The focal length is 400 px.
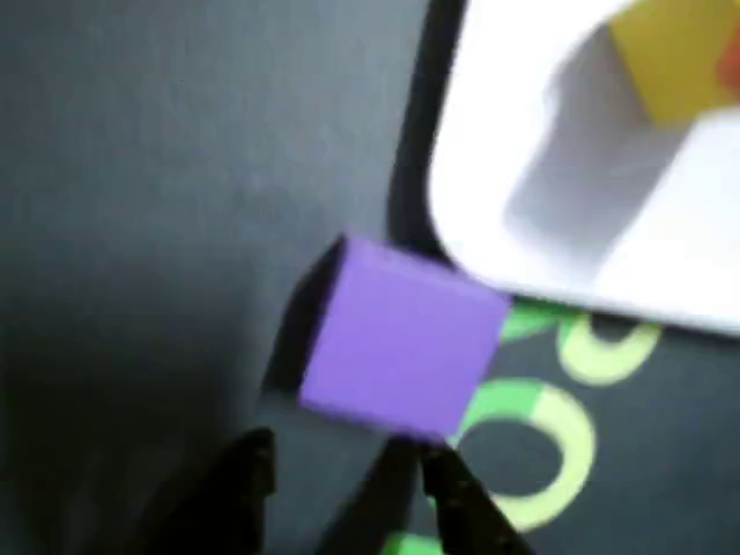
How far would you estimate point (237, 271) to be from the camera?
93 millimetres

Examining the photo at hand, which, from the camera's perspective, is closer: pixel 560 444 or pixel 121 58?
pixel 121 58

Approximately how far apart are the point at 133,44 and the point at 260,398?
0.273 feet

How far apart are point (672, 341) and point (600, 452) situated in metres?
0.04

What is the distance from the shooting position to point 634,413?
11.0 cm

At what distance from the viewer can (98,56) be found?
0.266 feet

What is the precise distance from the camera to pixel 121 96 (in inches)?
3.27

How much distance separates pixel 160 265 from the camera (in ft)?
0.30

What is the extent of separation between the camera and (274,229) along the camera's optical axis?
0.09 meters

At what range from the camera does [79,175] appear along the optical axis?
3.40 inches

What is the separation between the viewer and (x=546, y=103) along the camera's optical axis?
3.65 inches

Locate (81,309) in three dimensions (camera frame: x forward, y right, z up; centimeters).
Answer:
(9.3, -6.6, -0.6)

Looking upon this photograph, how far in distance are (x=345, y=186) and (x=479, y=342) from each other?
0.05 meters

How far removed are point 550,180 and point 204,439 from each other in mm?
109

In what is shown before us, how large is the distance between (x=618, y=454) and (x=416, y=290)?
0.08 meters

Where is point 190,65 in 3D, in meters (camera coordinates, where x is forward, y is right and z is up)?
(0.082, -0.036, 0.044)

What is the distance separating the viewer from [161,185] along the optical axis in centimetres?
8.7

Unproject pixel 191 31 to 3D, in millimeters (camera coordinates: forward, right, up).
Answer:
(81, -36, 51)

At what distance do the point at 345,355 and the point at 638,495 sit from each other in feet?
0.34
